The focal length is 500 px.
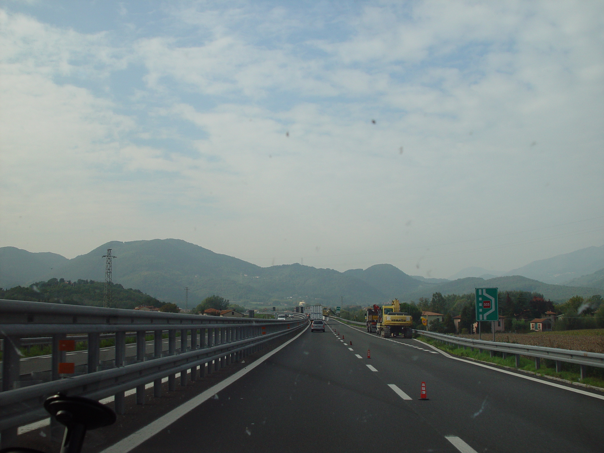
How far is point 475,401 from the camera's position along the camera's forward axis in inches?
321

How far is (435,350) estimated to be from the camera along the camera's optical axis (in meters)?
22.3

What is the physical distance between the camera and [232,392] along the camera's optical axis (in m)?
8.68

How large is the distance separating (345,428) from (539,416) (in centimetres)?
289

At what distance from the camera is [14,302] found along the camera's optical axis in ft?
13.0

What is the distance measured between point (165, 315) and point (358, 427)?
3433 mm

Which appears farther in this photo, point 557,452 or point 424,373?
point 424,373

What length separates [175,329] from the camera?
8.34 metres

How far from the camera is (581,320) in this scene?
229ft

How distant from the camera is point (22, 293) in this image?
56.0ft

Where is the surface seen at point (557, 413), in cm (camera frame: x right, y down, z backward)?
(369, 269, -717)

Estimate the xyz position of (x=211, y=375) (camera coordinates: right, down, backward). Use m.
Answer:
(-1.99, 3.30, -11.01)

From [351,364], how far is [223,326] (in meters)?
4.51

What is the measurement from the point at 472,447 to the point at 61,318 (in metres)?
4.38

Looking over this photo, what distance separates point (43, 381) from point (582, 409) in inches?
286

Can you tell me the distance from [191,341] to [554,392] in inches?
275

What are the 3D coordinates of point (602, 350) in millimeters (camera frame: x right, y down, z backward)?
(8174, 3361, -13492)

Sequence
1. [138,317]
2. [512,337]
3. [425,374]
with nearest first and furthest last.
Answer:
1. [138,317]
2. [425,374]
3. [512,337]

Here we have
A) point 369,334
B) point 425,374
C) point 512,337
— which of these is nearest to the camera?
point 425,374

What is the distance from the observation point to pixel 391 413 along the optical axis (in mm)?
7027

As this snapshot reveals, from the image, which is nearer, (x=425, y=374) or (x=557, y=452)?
(x=557, y=452)

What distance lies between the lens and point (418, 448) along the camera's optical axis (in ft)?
17.1

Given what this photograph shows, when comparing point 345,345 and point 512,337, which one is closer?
point 345,345
